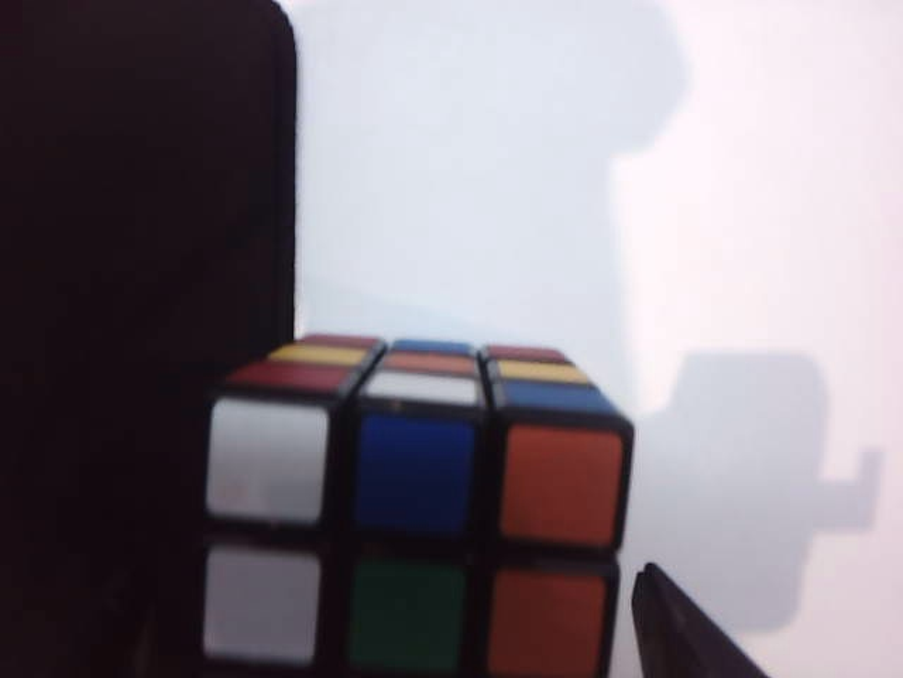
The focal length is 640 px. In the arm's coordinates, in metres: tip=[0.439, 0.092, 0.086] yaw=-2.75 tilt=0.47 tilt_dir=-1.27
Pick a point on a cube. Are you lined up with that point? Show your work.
Cube: at (415, 509)
Spot straight below the gripper: (399, 587)
Gap right in the picture ≈ 0.003 m
Gap up in the picture ≈ 0.015 m
Picture right, in the arm's axes = (cos(yaw), sin(yaw)) = (cos(-2.75), sin(-2.75)) = (-0.924, -0.382)
Picture up, in the arm's axes = (-sin(yaw), cos(yaw)) = (0.382, -0.924)
Move = gap right × picture right + gap up × picture up = 0.003 × (-0.924, -0.382) + 0.015 × (0.382, -0.924) = (0.003, -0.015) m
Target = tip + move = (0.439, 0.092) + (0.003, -0.015) = (0.442, 0.077) m
Length of the move = √(0.003² + (-0.015)²) = 0.015 m
Lined up (within 0.02 m)? 0.015 < 0.02, so yes
